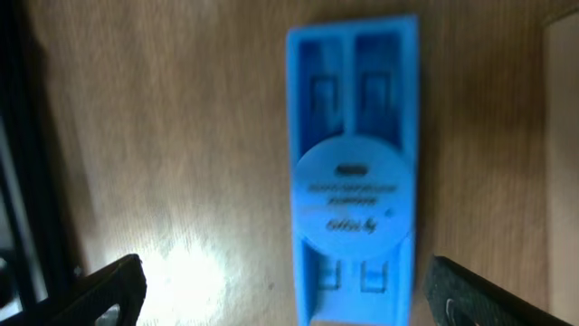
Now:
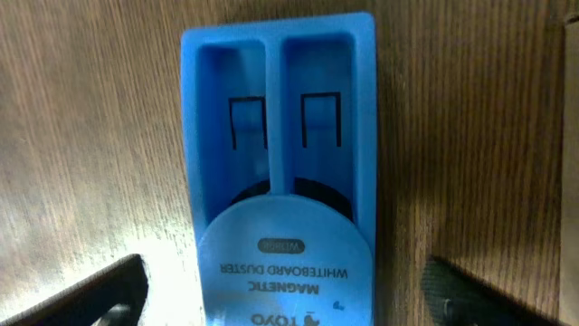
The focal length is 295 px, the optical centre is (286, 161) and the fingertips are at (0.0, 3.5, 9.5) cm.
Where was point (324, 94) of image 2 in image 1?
[378, 74]
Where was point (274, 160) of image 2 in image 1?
[347, 112]
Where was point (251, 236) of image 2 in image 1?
[331, 164]
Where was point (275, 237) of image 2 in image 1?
[348, 163]
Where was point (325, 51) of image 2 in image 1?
[380, 43]
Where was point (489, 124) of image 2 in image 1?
[492, 98]
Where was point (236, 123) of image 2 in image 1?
[316, 94]
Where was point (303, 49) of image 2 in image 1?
[366, 42]
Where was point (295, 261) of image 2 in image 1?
[361, 181]
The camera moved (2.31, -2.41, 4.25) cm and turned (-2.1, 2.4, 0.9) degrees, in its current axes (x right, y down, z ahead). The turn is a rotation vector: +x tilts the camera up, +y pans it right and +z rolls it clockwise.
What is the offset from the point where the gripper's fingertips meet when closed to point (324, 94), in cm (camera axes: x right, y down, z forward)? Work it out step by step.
Same point in image 1: (378, 74)
Lens distortion: small
Corrected for the turn = (378, 74) rotated by (2.1, -2.4, -0.9) degrees = (364, 62)
Shift in x = 364 − 324 = 40 px
Pixels from centre = 364 − 286 = 78 px
Depth = (focal length × move right − pixels from centre × move ahead) ÷ shift = (295 × 2.31 − 78 × 4.25) ÷ 40 = (681.45 − 331.5) ÷ 40 = 349.95 ÷ 40 = 8.7 cm
Right of the camera = (x − centre x) × depth ÷ focal length = (324 − 286) × 8.7 ÷ 295 = 1.1 cm
Down from the camera = (y − centre y) × depth ÷ focal length = (94 − 161) × 8.7 ÷ 295 = -2.0 cm
Offset = (right, down, depth) − fingertips = (1.1, -2.0, 8.7) − (0.0, 3.5, 9.5) = (1.1, -5.5, -0.8) cm
Between the fingers? no
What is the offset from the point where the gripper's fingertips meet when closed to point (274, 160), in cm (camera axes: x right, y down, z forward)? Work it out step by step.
Same point in image 1: (347, 112)
Lens distortion: small
Corrected for the turn = (347, 112) rotated by (2.1, -2.4, -0.9) degrees = (334, 100)
Shift in x = 334 − 274 = 60 px
Pixels from centre = 334 − 286 = 48 px
Depth = (focal length × move right − pixels from centre × move ahead) ÷ shift = (295 × 2.31 − 48 × 4.25) ÷ 60 = (681.45 − 204) ÷ 60 = 477.45 ÷ 60 = 8.0 cm
Right of the camera = (x − centre x) × depth ÷ focal length = (274 − 286) × 8.0 ÷ 295 = -0.3 cm
Down from the camera = (y − centre y) × depth ÷ focal length = (160 − 161) × 8.0 ÷ 295 = 0.0 cm
Offset = (right, down, depth) − fingertips = (-0.3, 0.0, 8.0) − (0.0, 3.5, 9.5) = (-0.3, -3.5, -1.5) cm
Between the fingers? no
